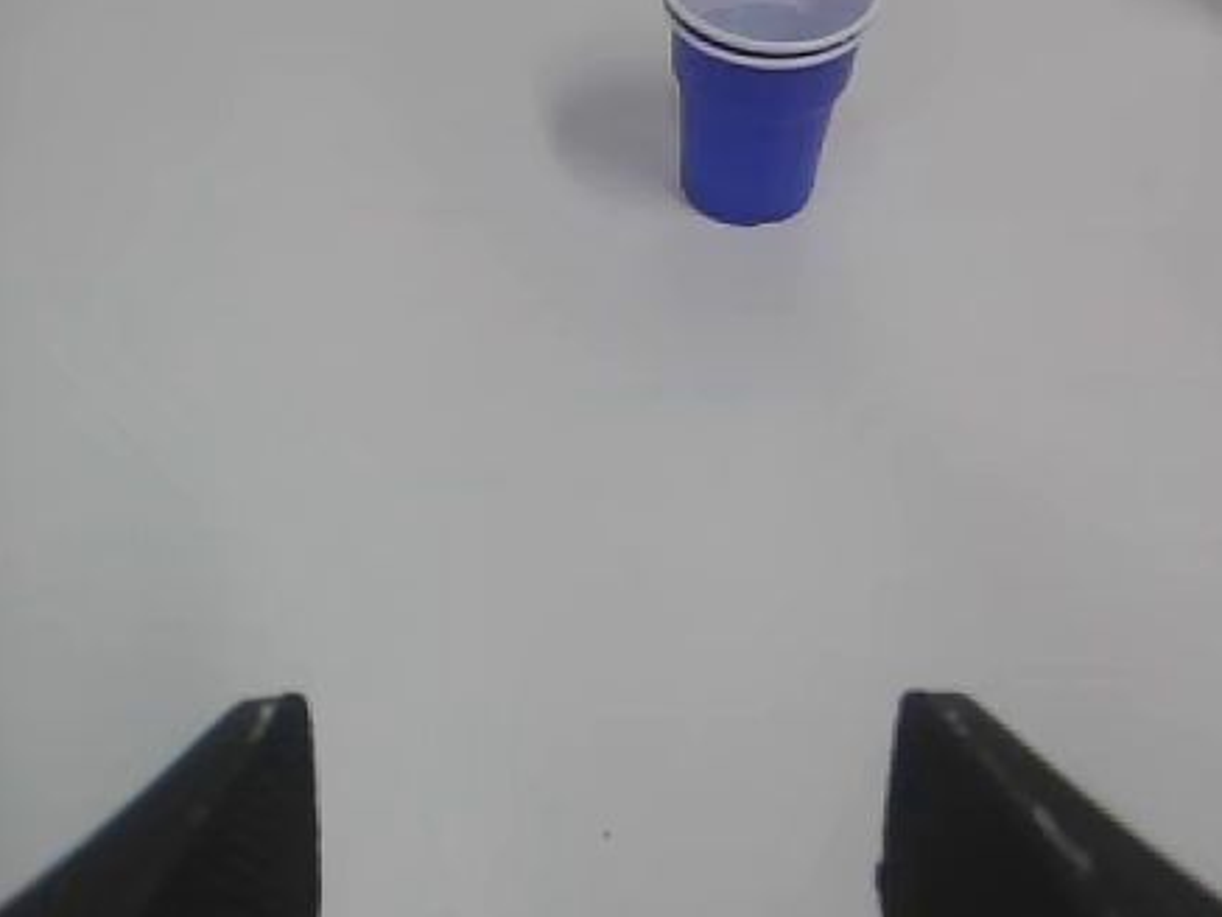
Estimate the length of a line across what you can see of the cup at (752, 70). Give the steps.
Physical span ≈ 6.0 cm
Endpoints: (668, 42), (838, 100)
Span in the image = √((838 - 668)² + (100 - 42)²) = 180 px
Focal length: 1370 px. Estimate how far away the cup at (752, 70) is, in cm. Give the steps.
Depth = focal length × physical span / span in the image = 1370 × 6.0 / 180 = 45.7 cm
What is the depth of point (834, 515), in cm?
42.2
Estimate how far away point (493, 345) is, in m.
0.47
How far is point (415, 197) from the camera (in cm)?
51.3
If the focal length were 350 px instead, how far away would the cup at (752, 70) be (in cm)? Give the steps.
Depth = focal length × physical span / span in the image = 350 × 6.0 / 180 = 11.7 cm
